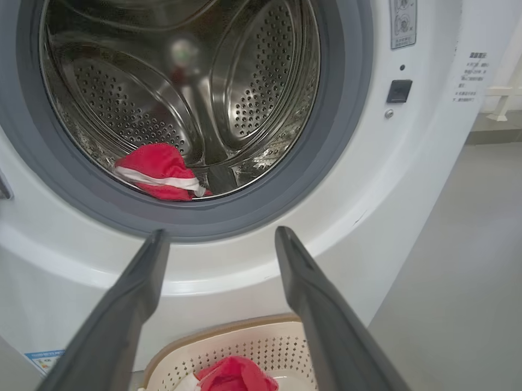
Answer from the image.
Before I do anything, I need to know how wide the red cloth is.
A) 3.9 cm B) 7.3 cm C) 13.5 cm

B) 7.3 cm

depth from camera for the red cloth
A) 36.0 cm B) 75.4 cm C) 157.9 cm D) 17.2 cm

A) 36.0 cm

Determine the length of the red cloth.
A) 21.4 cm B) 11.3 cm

B) 11.3 cm

